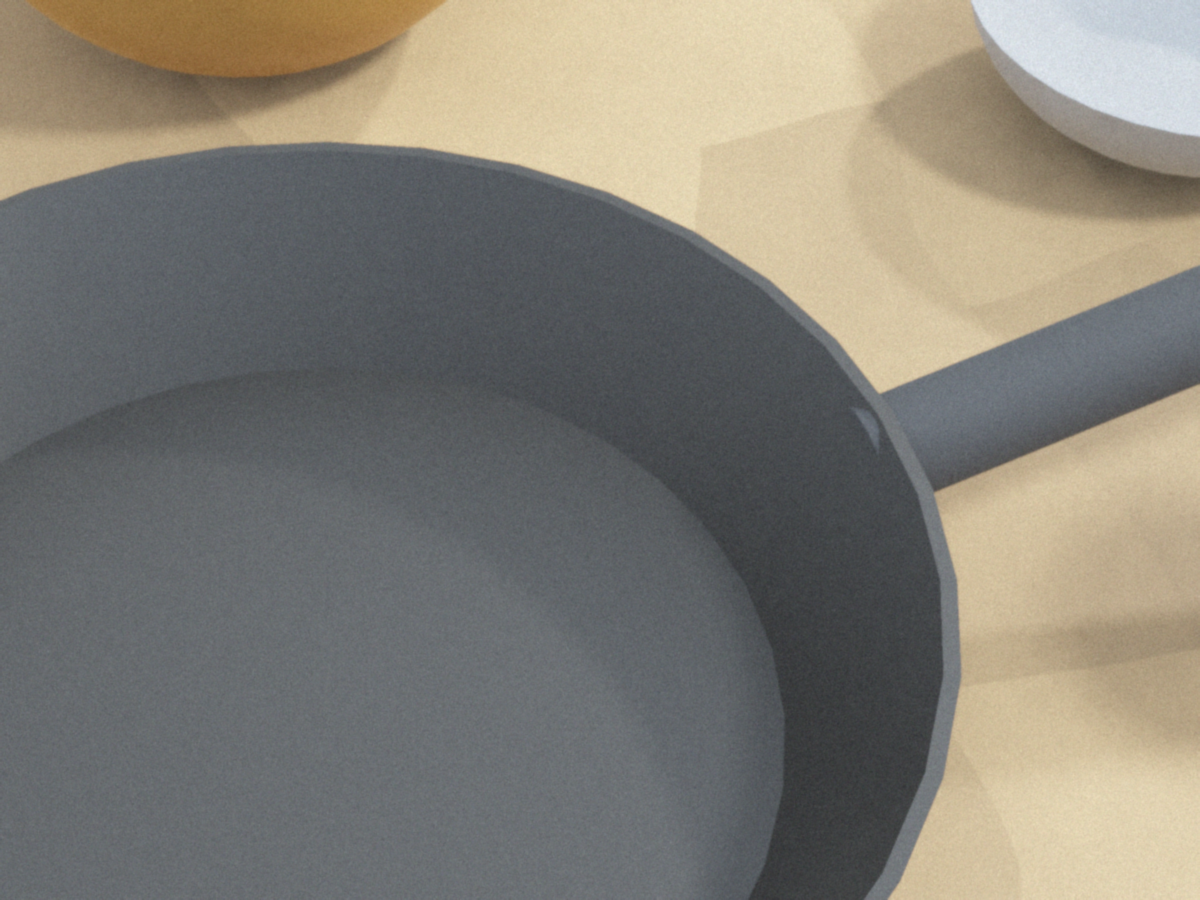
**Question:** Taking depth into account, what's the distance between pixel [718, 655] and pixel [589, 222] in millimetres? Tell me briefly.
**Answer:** Approximately 96 mm.

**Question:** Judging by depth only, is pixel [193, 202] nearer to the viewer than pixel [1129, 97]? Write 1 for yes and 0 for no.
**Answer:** 1

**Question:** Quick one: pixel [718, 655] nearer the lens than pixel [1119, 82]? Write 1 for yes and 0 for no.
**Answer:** 1

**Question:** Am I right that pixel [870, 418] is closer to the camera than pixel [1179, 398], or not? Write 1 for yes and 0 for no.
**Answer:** 1

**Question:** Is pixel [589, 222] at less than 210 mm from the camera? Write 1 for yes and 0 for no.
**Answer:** 0

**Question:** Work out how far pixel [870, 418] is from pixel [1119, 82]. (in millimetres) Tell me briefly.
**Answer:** I'd say 182 mm.

